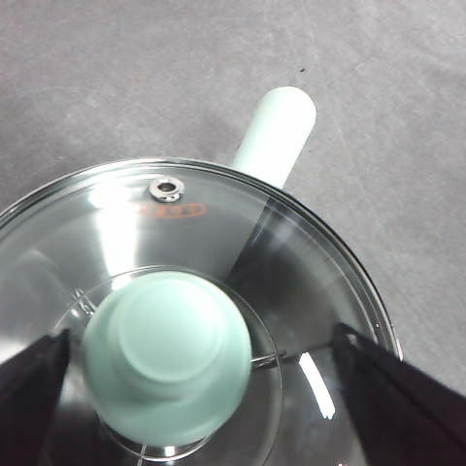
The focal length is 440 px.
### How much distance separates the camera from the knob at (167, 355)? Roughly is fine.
4 in, roughly.

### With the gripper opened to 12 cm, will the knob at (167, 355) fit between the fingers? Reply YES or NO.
YES

